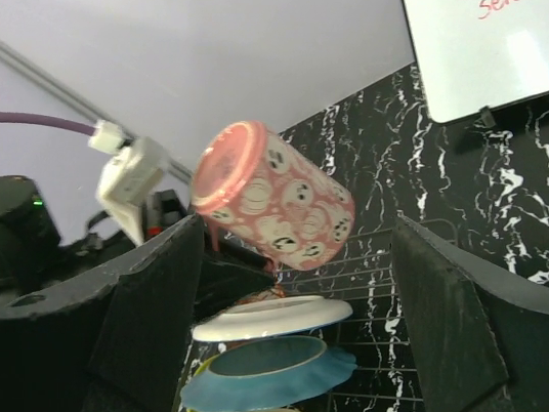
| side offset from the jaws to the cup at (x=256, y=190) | Left 2.8 centimetres. |
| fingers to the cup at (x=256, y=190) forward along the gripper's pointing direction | 9.8 centimetres. |
